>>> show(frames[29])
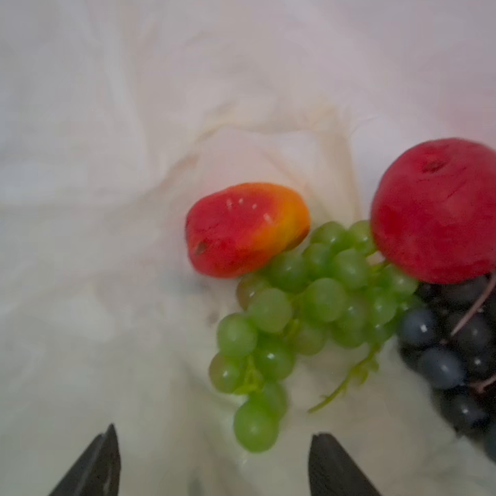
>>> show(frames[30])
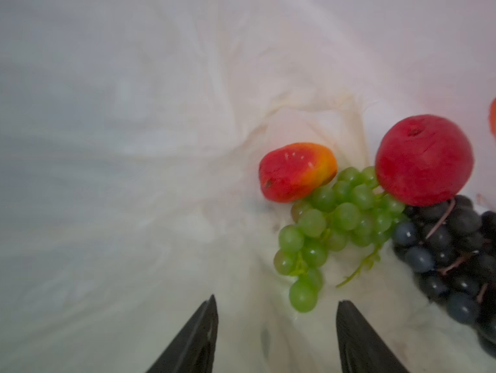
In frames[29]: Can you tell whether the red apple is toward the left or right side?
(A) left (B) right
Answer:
(B)
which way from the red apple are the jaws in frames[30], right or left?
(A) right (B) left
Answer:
(B)
